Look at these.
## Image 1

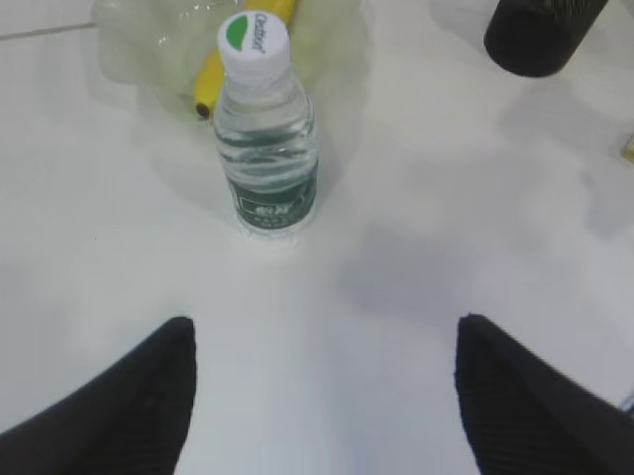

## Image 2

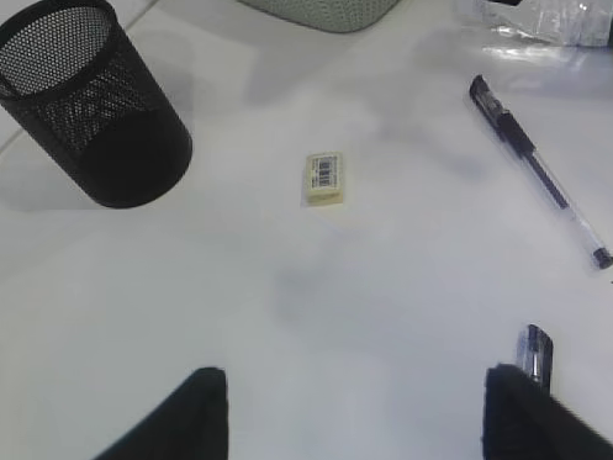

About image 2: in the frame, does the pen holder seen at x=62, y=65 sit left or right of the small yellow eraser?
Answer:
left
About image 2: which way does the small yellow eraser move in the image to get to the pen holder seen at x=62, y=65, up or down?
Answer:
up
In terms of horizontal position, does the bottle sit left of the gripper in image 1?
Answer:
yes
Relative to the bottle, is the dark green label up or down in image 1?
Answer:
down
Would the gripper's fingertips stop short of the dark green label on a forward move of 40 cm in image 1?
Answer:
no
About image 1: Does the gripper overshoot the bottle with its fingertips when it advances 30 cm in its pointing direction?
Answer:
yes
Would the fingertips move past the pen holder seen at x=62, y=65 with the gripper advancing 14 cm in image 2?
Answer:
no
